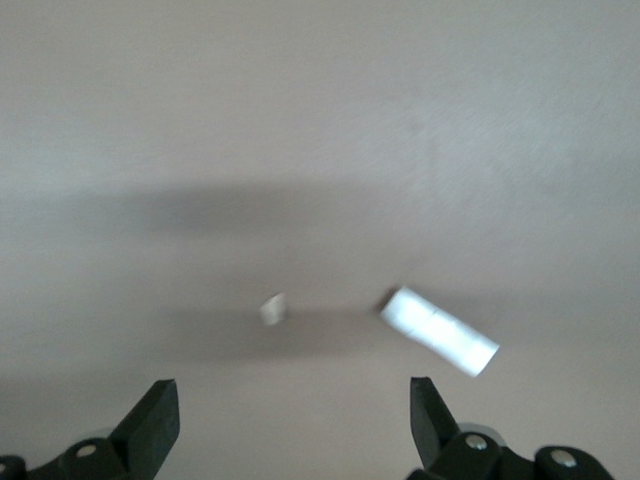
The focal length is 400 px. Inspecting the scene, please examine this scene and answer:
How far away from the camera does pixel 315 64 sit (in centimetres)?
23.5

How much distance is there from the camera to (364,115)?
23.8cm

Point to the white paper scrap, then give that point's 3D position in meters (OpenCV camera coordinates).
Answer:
(439, 331), at (0.072, 0.055, 0.238)

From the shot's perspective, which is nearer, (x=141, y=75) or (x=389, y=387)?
(x=141, y=75)

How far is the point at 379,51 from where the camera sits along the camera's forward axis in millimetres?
232

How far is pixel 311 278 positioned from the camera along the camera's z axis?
252mm

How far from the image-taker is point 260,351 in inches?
10.24

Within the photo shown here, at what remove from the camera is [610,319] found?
0.25 m

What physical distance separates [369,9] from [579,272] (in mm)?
203

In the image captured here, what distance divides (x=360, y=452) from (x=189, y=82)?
10.30 inches

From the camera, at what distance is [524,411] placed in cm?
26.0

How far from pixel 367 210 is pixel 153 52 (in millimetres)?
159

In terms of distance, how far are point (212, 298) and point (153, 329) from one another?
0.04m

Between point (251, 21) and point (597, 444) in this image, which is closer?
point (251, 21)

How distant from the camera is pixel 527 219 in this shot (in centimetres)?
24.2

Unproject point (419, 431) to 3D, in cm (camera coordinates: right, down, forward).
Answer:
(3.3, 6.5, 13.4)

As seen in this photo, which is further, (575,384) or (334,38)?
(575,384)

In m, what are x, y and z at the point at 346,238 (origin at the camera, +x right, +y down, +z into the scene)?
(0.017, -0.001, 0.248)
